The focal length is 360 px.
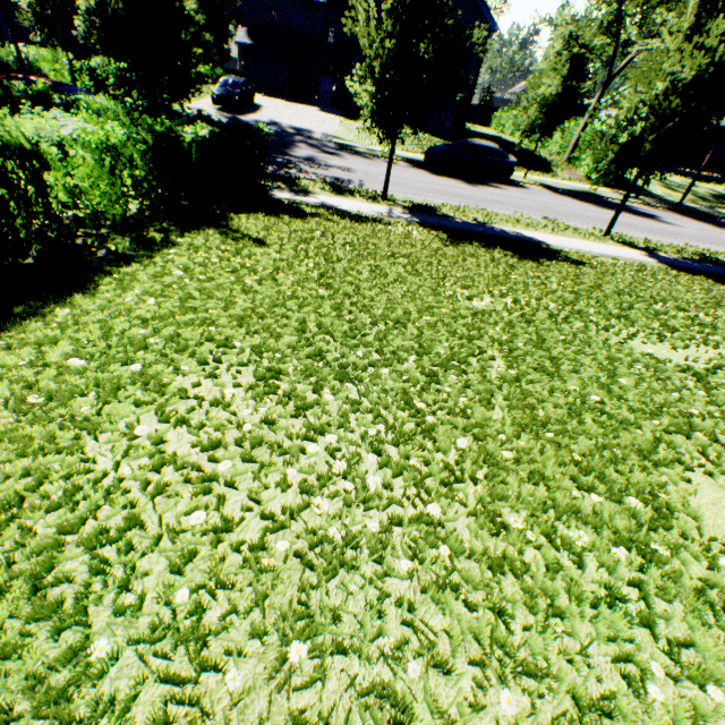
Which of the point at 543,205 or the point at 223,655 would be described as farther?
the point at 543,205

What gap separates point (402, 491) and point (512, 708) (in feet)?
3.50

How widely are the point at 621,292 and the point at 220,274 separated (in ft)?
25.1

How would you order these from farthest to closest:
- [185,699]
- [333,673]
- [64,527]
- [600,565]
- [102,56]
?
[102,56] → [600,565] → [64,527] → [333,673] → [185,699]

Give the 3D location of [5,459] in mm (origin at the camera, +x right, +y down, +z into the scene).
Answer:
(-1997, 541, 2025)

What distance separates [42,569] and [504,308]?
5.51m

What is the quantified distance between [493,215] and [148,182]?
1093 cm

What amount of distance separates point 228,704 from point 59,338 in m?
3.02

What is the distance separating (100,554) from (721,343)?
316 inches

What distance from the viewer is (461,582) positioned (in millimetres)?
1836

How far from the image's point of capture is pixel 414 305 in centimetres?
486

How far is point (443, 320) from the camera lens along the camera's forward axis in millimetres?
4531

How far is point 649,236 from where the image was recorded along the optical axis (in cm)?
1482

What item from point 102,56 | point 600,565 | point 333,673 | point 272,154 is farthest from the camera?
point 272,154

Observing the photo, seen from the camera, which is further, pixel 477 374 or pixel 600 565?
pixel 477 374

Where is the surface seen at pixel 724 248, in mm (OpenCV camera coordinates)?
(15062, -4738, 15086)

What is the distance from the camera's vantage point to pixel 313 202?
10953 mm

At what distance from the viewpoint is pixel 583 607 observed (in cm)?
179

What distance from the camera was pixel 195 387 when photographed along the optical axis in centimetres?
284

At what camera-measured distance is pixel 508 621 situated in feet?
5.60

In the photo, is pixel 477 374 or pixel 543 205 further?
pixel 543 205

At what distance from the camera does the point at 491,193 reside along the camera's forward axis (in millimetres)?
17047

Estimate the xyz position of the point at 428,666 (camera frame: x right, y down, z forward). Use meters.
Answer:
(0.28, 1.28, 1.52)
